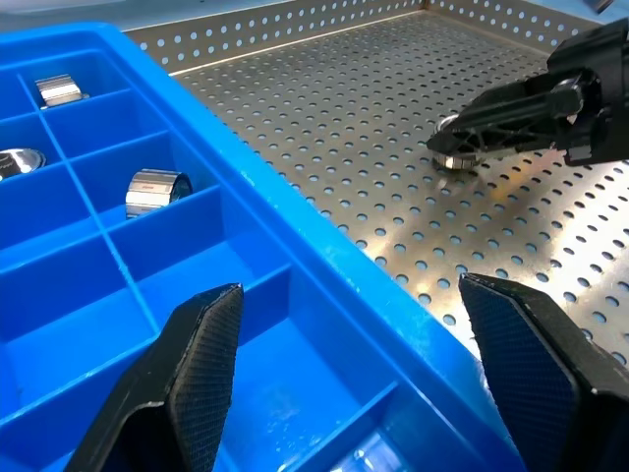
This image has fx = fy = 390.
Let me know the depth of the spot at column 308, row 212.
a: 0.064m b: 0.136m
b: 0.136m
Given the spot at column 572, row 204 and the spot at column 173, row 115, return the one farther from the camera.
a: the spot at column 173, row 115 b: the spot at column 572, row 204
b: the spot at column 572, row 204
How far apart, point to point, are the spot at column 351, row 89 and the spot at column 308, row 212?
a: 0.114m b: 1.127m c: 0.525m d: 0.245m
d: 0.245m
